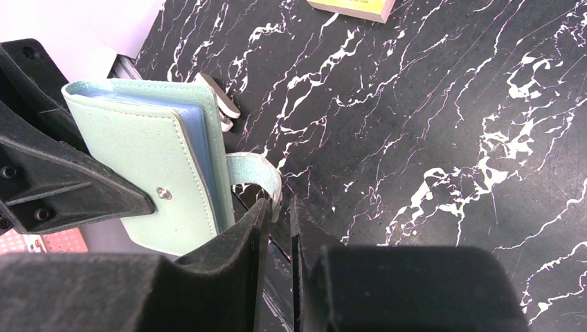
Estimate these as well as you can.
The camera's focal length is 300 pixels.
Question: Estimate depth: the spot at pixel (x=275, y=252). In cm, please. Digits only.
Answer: 42.3

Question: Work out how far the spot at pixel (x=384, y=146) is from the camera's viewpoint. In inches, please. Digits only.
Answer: 13.6

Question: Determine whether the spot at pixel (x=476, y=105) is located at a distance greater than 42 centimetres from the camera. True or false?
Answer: false

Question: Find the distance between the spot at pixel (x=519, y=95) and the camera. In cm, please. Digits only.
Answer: 28.1

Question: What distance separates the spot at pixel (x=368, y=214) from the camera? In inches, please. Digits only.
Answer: 13.9

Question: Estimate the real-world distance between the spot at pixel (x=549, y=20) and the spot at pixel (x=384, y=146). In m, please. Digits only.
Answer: 0.185

